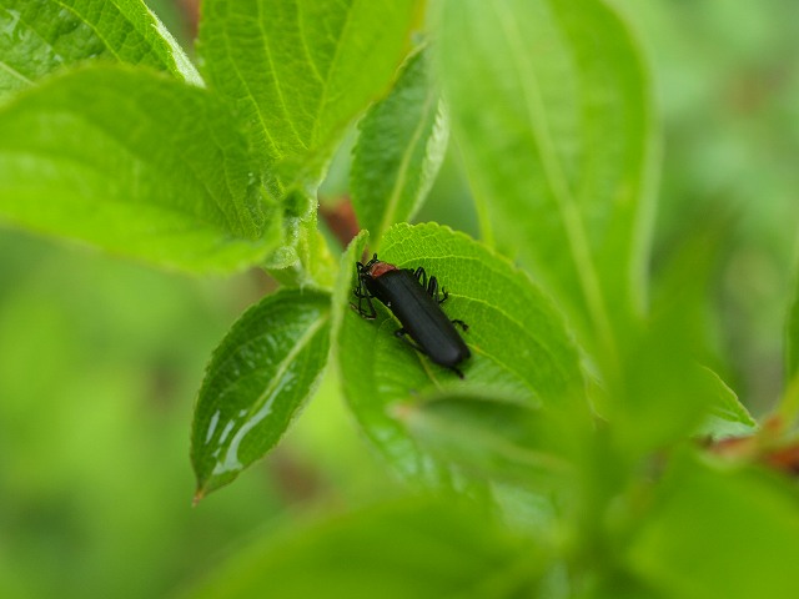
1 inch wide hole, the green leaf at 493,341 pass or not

yes

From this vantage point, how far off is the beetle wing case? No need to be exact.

The beetle wing case has a depth from the camera of 4 inches.

